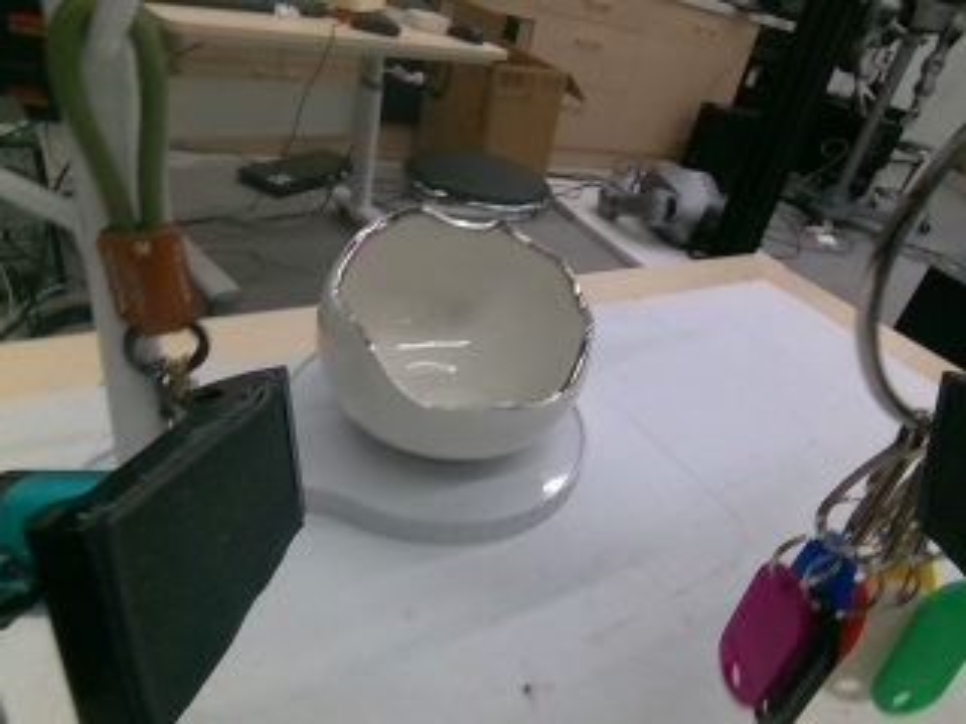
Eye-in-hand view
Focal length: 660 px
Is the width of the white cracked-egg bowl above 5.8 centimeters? yes
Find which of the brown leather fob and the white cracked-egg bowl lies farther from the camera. the white cracked-egg bowl
